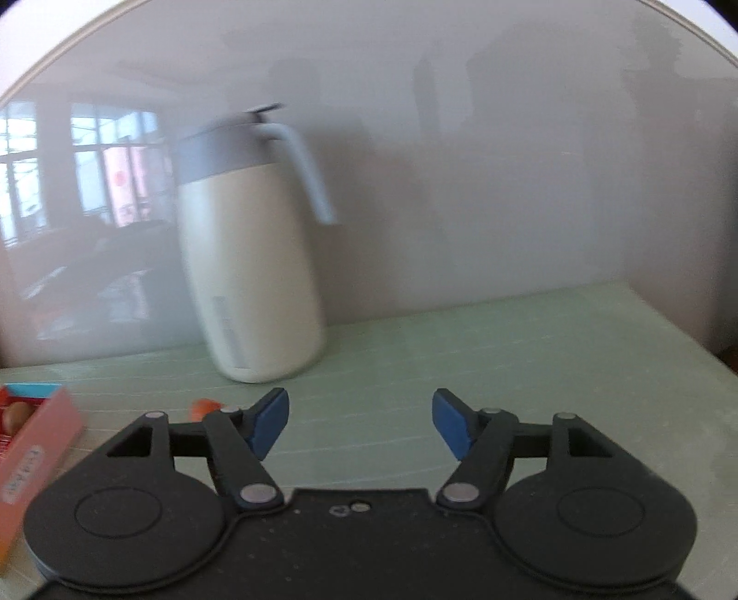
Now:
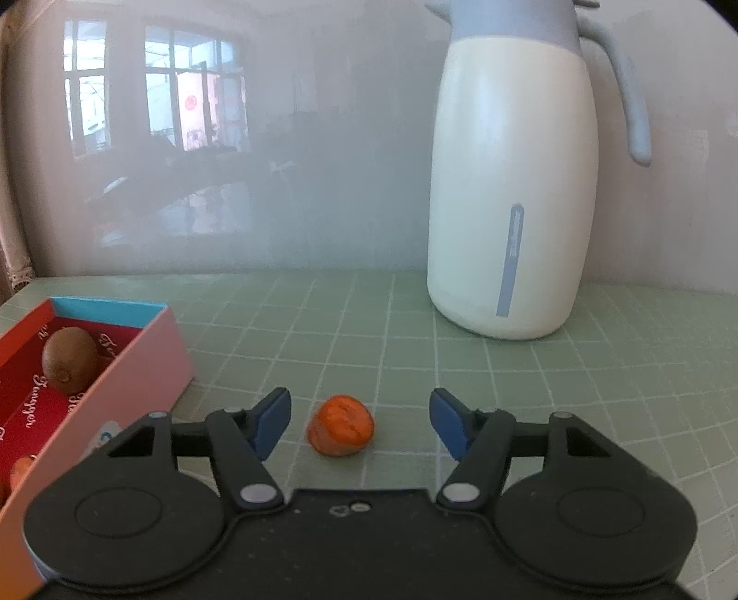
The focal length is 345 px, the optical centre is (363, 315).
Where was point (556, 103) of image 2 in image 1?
[235, 215]
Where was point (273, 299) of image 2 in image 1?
[135, 372]
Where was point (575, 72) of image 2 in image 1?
[252, 181]
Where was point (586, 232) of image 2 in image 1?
[295, 294]
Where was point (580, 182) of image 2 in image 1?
[268, 263]
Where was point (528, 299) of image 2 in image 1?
[256, 353]
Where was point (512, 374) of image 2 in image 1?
[249, 405]
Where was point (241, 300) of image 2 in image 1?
[118, 375]
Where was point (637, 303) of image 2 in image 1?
[407, 330]
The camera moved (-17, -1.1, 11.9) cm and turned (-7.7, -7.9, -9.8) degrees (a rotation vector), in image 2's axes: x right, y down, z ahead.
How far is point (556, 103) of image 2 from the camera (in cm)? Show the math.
In image 1: (235, 215)
Lens distortion: too large to triangulate
Depth ≈ 15.4 cm
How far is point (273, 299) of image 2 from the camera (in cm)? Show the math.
In image 1: (135, 372)
Lens distortion: too large to triangulate
Depth ≈ 30.4 cm
